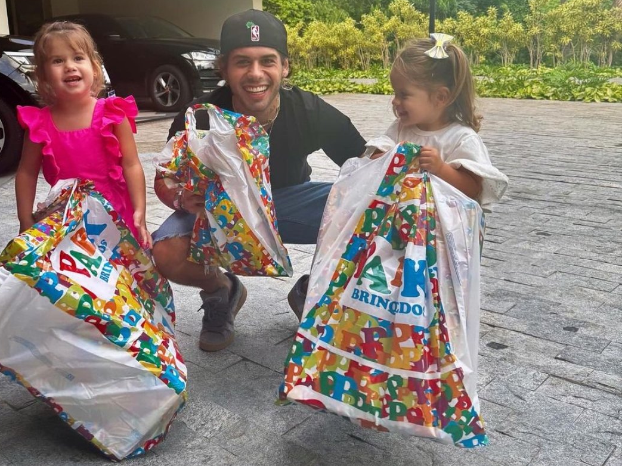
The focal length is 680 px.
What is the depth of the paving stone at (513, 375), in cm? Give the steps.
Endpoints: (479, 369), (546, 378)
True size: about 25.1 cm
Apparent size = sqrt((546 - 479)^2 + (378 - 369)^2) = 68 px
Depth = focal length * true size / apparent size = 680 * 25.1 / 68 = 251.0 cm
